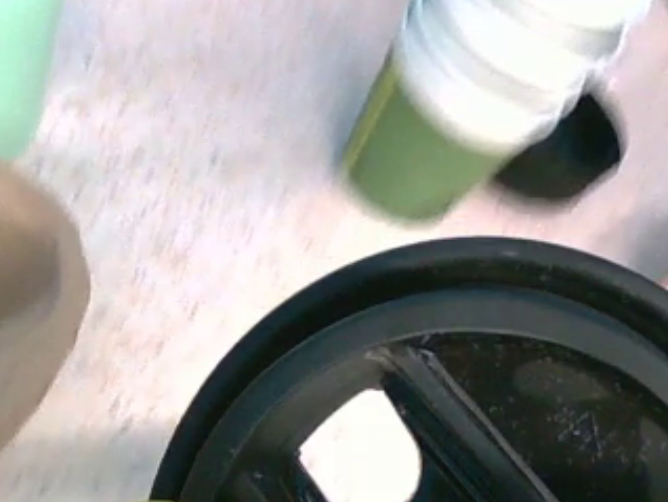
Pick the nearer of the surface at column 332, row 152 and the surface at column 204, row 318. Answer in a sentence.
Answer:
Checking the surface at column 332, row 152 against the surface at column 204, row 318, the one with less depth is the surface at column 204, row 318.
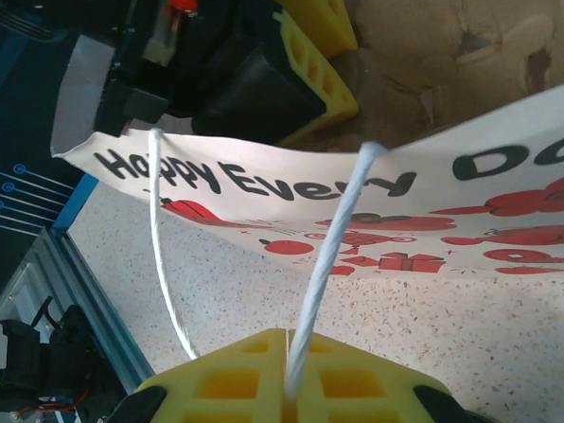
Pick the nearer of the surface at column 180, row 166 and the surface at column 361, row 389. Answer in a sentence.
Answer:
Checking the surface at column 180, row 166 against the surface at column 361, row 389, the one with less depth is the surface at column 361, row 389.
